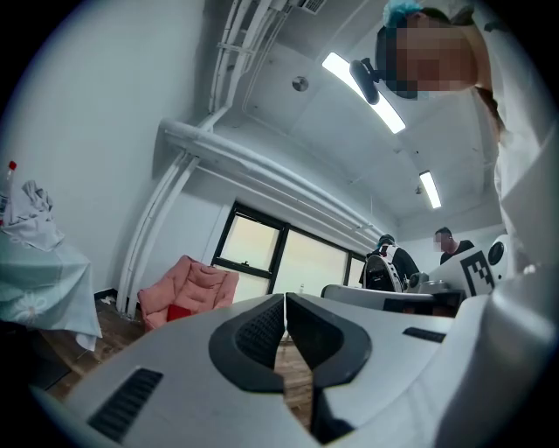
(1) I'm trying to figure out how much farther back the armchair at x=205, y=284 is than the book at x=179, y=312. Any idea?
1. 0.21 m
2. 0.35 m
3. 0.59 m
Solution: 2
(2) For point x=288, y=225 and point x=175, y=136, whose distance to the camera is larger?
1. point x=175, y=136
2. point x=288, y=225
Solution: 2
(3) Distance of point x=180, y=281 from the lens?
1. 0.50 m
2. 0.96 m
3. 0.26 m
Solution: 2
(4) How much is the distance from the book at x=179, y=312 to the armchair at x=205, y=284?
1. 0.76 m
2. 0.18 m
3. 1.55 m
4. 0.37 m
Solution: 4
